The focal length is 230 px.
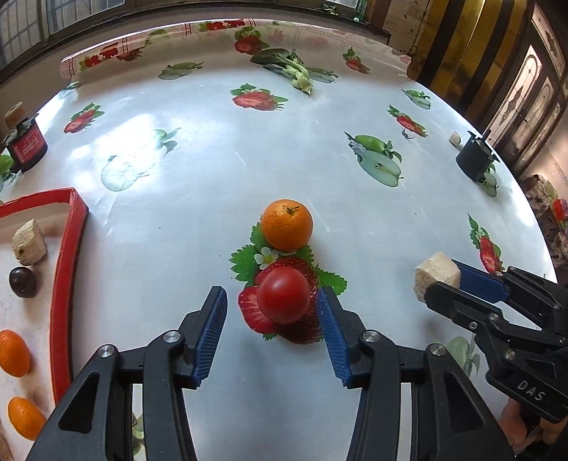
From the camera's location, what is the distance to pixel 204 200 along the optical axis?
0.582ft

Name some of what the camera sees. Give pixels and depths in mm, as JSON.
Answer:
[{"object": "orange", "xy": [287, 224], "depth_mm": 146}, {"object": "red tomato", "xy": [283, 296], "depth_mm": 118}]

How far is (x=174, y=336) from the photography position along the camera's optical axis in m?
0.072

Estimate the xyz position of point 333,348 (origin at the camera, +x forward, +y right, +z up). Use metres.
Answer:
(0.085, 0.021, -0.048)

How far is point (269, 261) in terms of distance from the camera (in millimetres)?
160

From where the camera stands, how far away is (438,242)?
0.201 m

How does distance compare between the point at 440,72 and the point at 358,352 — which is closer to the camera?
the point at 358,352

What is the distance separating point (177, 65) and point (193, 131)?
0.878ft

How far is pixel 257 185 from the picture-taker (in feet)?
0.637

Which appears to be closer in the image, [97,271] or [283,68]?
[97,271]

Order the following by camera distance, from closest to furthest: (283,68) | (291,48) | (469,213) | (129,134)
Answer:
(129,134) < (469,213) < (283,68) < (291,48)

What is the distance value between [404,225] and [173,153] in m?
0.233

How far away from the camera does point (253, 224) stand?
0.173 metres

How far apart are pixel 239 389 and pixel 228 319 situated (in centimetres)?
4.5

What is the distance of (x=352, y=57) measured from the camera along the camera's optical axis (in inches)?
18.07

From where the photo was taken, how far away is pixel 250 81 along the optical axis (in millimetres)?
314

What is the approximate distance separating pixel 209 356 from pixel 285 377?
0.065m

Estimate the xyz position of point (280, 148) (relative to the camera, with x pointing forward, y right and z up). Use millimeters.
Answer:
(226, -3, 83)
